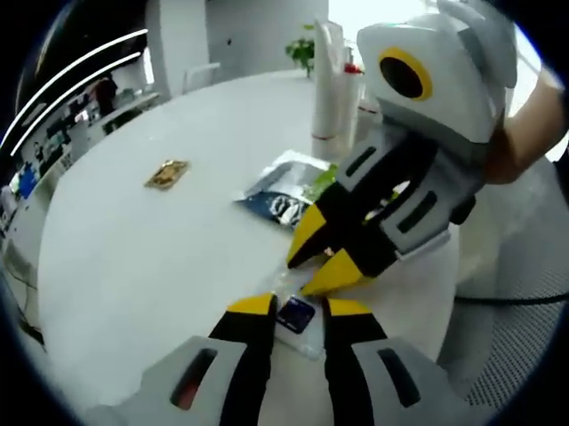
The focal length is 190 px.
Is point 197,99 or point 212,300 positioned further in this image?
point 197,99

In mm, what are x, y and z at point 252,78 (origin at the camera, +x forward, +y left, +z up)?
(925, 219, 811)

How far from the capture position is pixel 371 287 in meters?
0.132

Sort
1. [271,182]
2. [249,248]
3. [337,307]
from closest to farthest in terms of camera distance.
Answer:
[337,307] → [249,248] → [271,182]

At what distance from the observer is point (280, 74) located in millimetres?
986

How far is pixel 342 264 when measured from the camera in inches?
3.87

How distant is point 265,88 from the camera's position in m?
0.641

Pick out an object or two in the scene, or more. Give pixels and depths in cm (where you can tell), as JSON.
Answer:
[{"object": "worktop", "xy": [143, 248], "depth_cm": 15.4}, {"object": "gold packet", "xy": [167, 173], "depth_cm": 23.9}, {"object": "small clear sachet", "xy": [299, 318]}]

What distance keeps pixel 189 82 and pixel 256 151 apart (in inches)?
40.02

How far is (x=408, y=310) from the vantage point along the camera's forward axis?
11.5 centimetres

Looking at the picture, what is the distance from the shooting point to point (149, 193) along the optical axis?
0.213 m

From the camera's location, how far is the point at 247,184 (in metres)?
0.216

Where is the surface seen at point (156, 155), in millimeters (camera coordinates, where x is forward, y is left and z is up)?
(288, 257, 109)

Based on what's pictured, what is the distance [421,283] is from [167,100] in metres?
3.079

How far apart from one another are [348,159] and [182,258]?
162 mm

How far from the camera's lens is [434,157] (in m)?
0.077

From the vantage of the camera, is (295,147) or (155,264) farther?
(295,147)

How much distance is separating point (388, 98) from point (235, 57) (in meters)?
3.510
